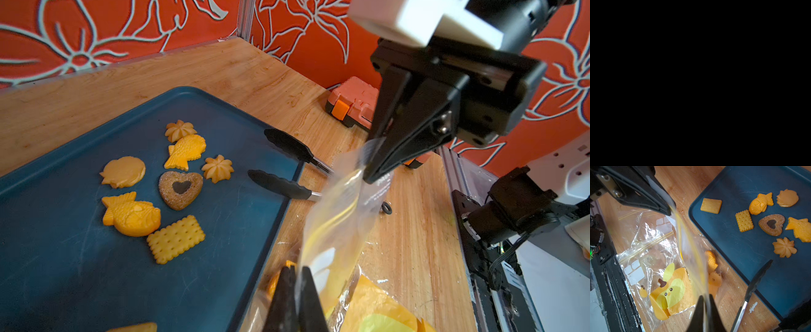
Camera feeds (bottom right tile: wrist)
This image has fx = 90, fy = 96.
To grasp the fish cookie at (x=711, y=259), the jaws have to slide right.
In the pointing direction, the distance still to close between the jaws and the fish cookie at (x=711, y=259) is 13.9 cm.
